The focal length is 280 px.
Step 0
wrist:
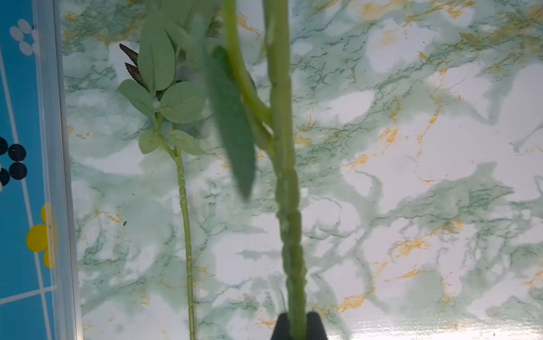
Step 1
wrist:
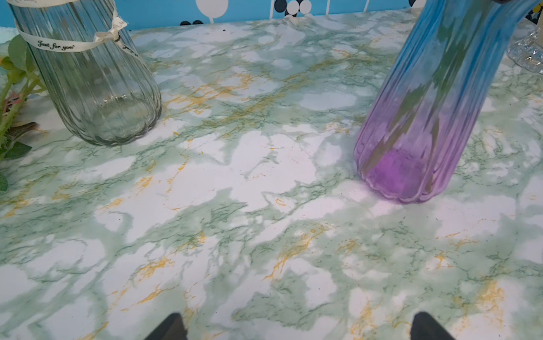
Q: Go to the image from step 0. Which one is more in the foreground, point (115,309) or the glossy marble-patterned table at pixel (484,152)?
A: The nearer one is the glossy marble-patterned table at pixel (484,152).
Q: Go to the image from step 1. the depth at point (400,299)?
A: Approximately 9.4 inches.
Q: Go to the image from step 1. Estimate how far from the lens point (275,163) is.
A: About 13.1 inches from the camera.
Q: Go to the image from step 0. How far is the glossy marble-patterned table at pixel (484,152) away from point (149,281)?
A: It comes to 12.8 inches.
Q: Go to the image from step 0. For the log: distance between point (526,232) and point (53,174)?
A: Best guess: 18.4 inches.
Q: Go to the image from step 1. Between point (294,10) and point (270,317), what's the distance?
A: About 20.9 inches.
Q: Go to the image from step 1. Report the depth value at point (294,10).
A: About 21.9 inches from the camera.
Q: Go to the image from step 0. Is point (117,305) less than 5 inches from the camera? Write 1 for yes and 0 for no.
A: 0
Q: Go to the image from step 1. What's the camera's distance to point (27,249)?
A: I'd say 10.5 inches.
